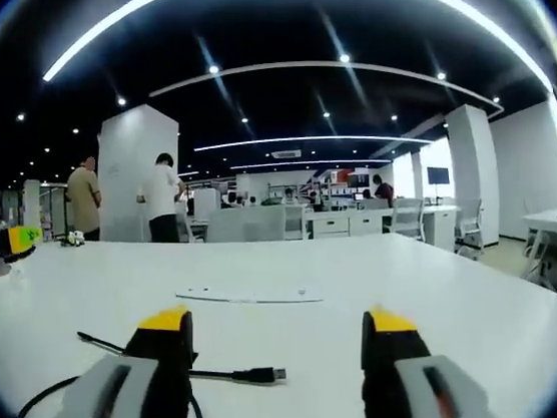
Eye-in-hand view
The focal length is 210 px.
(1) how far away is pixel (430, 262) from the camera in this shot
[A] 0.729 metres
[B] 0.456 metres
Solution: B
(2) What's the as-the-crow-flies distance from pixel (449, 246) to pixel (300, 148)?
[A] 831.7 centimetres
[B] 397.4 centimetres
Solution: B
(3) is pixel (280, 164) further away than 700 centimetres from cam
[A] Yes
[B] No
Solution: B
